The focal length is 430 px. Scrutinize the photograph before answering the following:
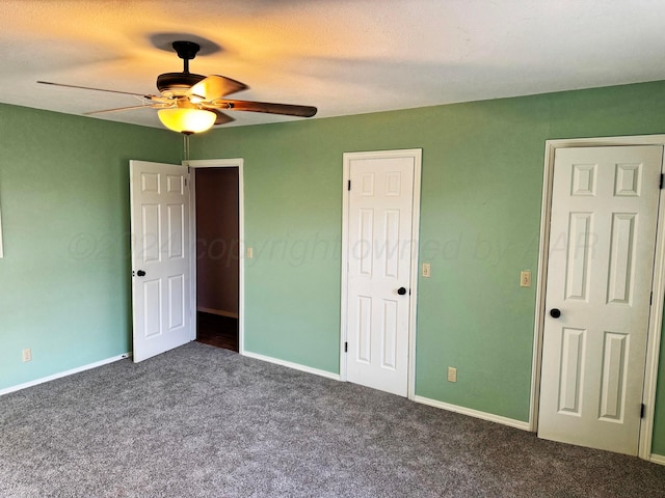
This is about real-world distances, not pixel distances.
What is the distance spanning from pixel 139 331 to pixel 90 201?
1.33 metres

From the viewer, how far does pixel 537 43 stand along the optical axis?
6.44 feet

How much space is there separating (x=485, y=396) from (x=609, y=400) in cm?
80

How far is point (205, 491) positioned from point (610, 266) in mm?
2807

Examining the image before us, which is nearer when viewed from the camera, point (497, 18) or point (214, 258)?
point (497, 18)

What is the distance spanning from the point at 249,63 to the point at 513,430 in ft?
9.85

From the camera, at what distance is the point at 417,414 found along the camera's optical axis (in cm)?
334

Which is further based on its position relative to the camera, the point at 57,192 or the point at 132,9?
the point at 57,192

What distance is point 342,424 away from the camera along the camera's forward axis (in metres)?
3.16

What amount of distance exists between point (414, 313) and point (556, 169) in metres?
1.49

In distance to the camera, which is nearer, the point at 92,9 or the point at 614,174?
the point at 92,9

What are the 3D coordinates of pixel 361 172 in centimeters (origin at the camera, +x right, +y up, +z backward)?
(24, 65, -368)

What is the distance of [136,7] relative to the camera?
5.38 ft

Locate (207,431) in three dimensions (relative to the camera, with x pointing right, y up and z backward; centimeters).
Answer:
(-88, -128, -303)

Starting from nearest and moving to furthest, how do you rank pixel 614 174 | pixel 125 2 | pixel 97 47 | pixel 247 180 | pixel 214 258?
1. pixel 125 2
2. pixel 97 47
3. pixel 614 174
4. pixel 247 180
5. pixel 214 258

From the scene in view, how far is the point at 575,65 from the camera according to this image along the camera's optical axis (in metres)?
2.30

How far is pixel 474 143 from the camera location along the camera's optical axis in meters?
3.17

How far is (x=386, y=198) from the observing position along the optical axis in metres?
3.57

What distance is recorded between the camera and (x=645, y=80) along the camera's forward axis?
2568mm

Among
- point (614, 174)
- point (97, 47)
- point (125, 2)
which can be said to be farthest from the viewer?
point (614, 174)

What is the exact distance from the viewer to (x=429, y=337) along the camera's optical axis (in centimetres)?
347

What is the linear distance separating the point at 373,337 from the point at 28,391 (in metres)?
2.91

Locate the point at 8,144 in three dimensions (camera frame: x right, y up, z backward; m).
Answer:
(-2.58, 0.83, -3.44)
